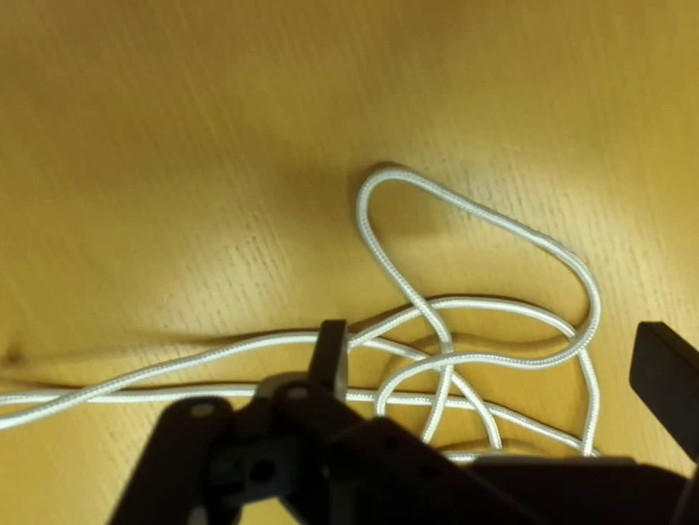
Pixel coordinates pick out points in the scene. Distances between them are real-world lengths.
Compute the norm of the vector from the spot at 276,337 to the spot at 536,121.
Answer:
177 millimetres
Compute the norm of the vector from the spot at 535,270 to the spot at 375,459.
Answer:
227 millimetres
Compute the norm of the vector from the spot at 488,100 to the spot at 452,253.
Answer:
80 millimetres
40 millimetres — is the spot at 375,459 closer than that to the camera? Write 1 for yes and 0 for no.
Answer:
0
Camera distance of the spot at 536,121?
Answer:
269 millimetres
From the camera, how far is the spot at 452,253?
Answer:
285 millimetres
